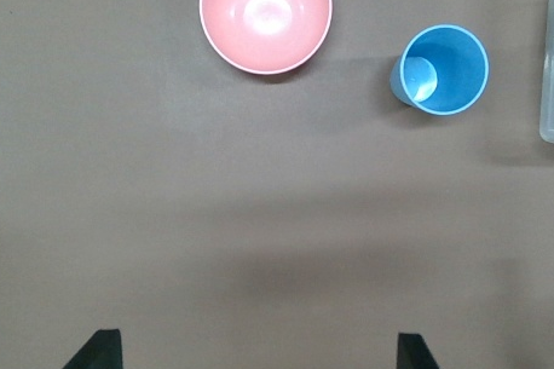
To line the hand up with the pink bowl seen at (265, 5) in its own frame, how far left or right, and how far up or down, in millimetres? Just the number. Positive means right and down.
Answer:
(-18, -202)
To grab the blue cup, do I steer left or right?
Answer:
right
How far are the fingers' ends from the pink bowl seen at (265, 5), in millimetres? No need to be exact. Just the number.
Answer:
428
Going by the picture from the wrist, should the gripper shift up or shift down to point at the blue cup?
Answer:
up
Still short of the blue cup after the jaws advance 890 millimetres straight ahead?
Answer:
No.
